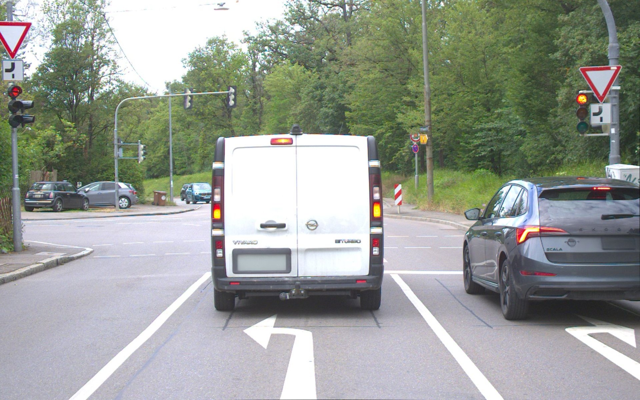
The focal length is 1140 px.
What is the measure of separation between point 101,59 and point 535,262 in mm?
64439

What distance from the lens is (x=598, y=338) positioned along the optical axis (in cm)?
1065

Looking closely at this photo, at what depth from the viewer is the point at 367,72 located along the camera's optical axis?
78.5 metres

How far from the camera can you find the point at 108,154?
243 ft

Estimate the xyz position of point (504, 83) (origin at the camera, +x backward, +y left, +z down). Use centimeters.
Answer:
(-4884, -798, -477)

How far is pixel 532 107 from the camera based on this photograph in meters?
40.1

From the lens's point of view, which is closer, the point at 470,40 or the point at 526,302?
the point at 526,302

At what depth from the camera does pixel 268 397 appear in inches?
306

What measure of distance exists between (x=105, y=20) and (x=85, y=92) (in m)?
5.17

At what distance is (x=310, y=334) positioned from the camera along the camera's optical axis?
1089 centimetres

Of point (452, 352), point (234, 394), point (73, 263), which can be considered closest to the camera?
point (234, 394)

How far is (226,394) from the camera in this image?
7.92 meters

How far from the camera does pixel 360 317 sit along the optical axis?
1218 centimetres

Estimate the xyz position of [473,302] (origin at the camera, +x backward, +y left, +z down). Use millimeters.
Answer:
(-13544, -1840, 1258)

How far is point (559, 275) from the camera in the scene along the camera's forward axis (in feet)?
35.6

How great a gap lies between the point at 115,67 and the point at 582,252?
66499 millimetres

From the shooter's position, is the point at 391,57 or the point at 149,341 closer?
the point at 149,341

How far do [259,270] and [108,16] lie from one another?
62728 mm

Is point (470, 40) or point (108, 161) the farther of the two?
point (108, 161)

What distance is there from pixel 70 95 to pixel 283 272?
2466 inches

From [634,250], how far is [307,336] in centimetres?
323

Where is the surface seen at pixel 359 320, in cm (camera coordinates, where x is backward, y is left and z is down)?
(-1188, -44, 129)

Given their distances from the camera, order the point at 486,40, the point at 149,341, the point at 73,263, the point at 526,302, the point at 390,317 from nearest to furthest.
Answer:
the point at 149,341, the point at 526,302, the point at 390,317, the point at 73,263, the point at 486,40
